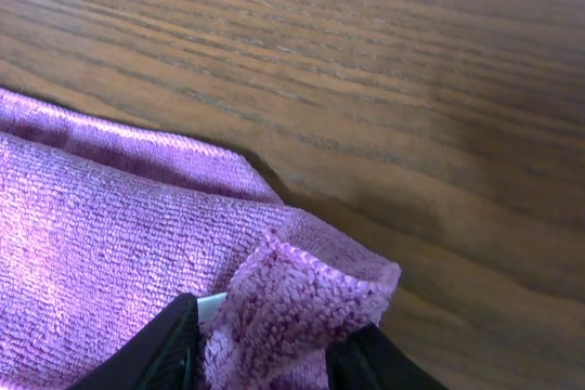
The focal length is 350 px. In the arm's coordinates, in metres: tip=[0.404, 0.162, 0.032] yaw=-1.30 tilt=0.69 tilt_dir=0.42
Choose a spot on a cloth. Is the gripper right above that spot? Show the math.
Cloth: at (91, 216)
Where the gripper would land: (272, 312)
Offset right in the picture ≈ -0.062 m
Offset up in the picture ≈ 0.034 m
Picture right, in the arm's axes = (cos(yaw), sin(yaw)) = (cos(-1.30), sin(-1.30)) = (0.267, -0.964)
Picture up, in the arm's axes = (-sin(yaw), cos(yaw)) = (0.964, 0.267)
Move = offset right × picture right + offset up × picture up = -0.062 × (0.267, -0.964) + 0.034 × (0.964, 0.267) = (0.016, 0.069) m
New position = tip + move = (0.404, 0.162) + (0.016, 0.069) = (0.420, 0.231) m
Distance to move = √(0.016² + 0.069²) = 0.071 m
Lined up (within 0.02 m)? 0.071 ≥ 0.02, so no
